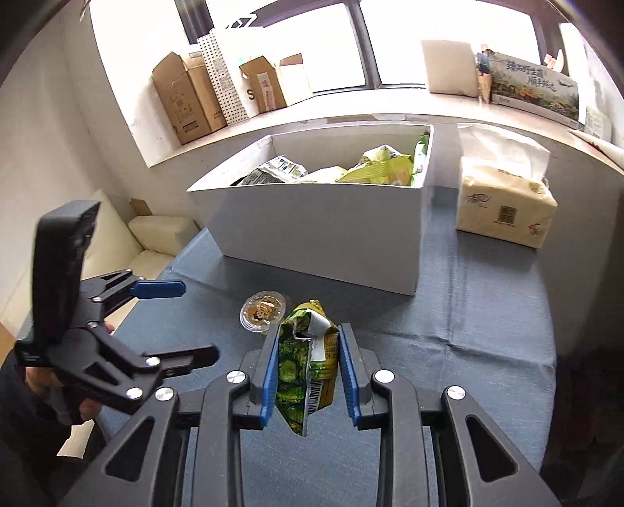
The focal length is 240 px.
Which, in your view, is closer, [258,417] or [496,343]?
[258,417]

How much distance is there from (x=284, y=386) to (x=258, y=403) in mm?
38

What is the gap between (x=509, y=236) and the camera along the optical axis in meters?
0.224

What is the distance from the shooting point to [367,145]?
1.060ft

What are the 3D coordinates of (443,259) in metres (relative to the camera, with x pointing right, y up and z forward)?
(0.157, 0.012, 0.247)

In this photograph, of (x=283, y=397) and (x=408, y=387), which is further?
(x=283, y=397)

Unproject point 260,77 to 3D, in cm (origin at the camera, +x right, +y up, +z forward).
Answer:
(-16.1, 65.5, 61.0)

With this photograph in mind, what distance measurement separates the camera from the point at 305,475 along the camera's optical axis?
0.135 metres

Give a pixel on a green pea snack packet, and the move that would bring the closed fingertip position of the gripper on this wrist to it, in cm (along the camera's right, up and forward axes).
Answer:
(306, 365), offset (-0.2, -0.6, -2.7)

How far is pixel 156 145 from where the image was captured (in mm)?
731

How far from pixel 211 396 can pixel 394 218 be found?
0.544ft

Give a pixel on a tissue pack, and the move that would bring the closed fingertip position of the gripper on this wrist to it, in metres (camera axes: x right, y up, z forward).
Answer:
(505, 203), offset (0.230, 0.114, 0.072)

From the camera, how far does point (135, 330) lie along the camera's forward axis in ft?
0.969

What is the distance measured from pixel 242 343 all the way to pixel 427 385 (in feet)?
0.607

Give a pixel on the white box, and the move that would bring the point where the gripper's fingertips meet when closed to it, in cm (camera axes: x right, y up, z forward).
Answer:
(324, 238), offset (1.5, 6.7, 9.8)

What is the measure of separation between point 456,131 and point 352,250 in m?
0.278

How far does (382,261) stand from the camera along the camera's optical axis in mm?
212

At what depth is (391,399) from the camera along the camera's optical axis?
0.208 ft

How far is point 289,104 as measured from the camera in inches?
26.69

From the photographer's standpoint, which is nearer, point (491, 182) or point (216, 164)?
point (491, 182)
